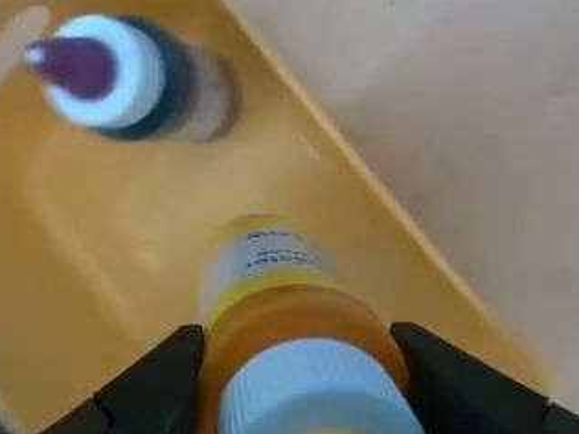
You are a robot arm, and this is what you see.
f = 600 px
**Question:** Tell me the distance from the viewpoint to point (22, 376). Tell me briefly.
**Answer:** 19.5 centimetres, roughly.

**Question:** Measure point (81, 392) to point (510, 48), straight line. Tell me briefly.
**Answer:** approx 20.0 centimetres

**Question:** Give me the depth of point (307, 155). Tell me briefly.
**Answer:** Maybe 23.8 centimetres.

